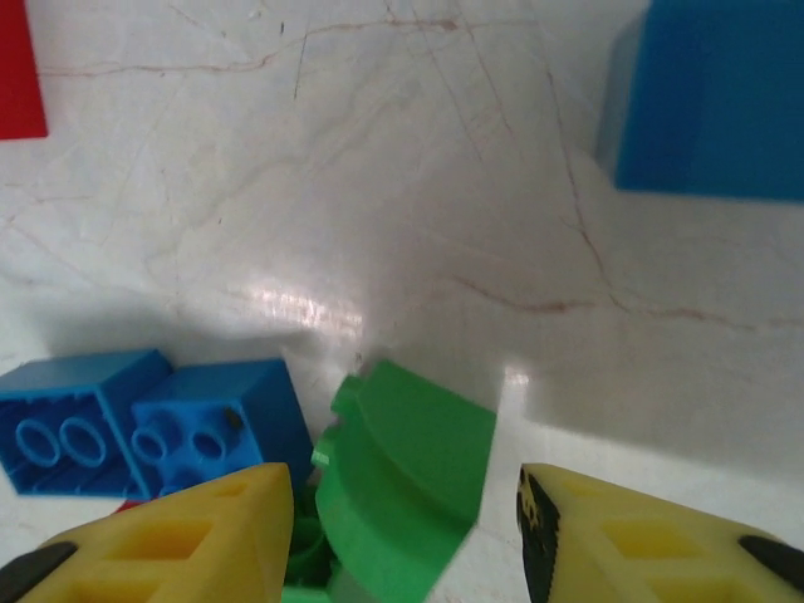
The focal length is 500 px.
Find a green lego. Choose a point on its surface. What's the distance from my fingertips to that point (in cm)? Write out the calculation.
Where the fingertips would meet: pixel (404, 489), depth ≈ 9.3 cm
Green lego: pixel (403, 459), depth ≈ 8.8 cm
Forward = object depth - fingertip depth = 8.8 - 9.3 = -0.5 cm
Right of the fingertips ≈ 0.0 cm
Down from the fingertips ≈ -0.7 cm
Distance = √(forward² + right² + down²) = √((-0.5)² + 0.0² + (-0.7)²) = 0.9 cm
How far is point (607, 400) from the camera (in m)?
0.099
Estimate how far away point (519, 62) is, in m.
0.081
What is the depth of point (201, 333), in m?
0.123
